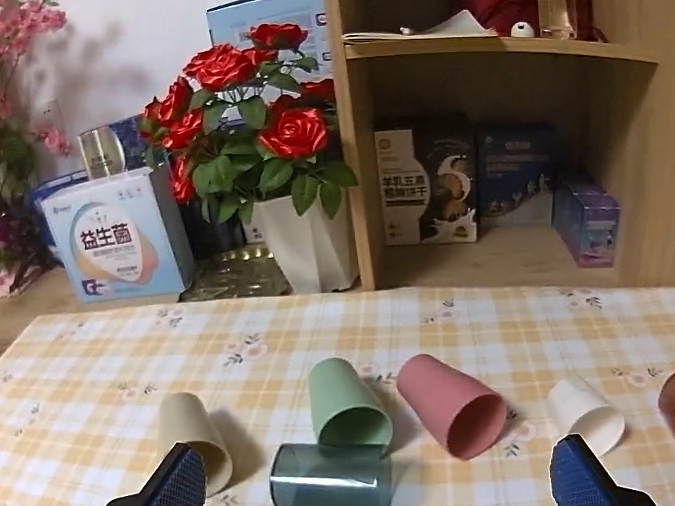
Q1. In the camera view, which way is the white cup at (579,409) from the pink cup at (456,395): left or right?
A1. right

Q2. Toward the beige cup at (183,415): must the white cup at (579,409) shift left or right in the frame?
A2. left

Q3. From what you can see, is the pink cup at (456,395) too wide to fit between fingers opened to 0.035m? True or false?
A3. true

